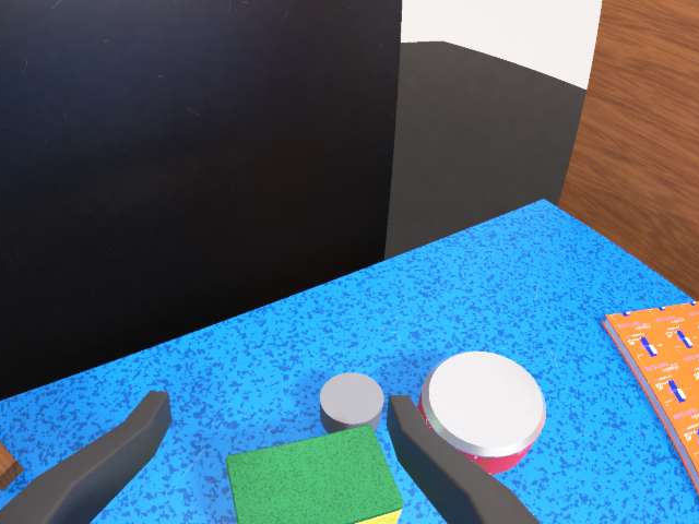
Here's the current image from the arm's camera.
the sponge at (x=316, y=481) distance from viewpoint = 224 millimeters
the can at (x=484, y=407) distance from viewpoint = 272 millimeters
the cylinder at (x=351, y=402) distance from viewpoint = 289 millimeters
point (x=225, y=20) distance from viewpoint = 536 millimeters
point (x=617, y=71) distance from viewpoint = 468 millimeters
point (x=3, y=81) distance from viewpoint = 411 millimeters
